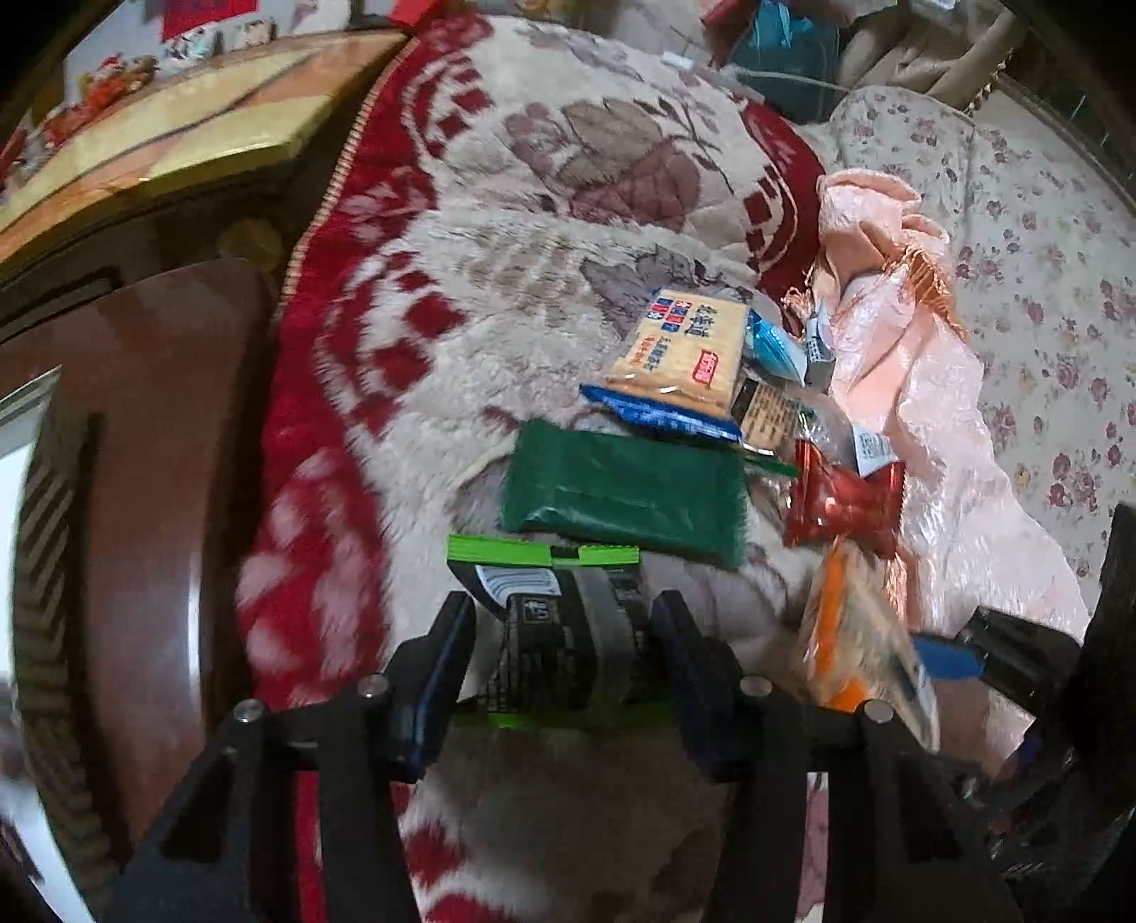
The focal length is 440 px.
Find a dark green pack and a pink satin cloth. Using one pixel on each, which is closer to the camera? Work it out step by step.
Dark green pack: pixel (625, 489), depth ≈ 16.4 cm
Pink satin cloth: pixel (916, 370), depth ≈ 25.9 cm
Comparison: 16.4 < 25.9
Closer to the camera: dark green pack
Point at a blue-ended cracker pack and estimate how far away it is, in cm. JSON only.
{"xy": [677, 354], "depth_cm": 19.0}
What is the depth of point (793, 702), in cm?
6.8
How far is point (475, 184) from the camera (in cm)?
26.7
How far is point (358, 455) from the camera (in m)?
0.16
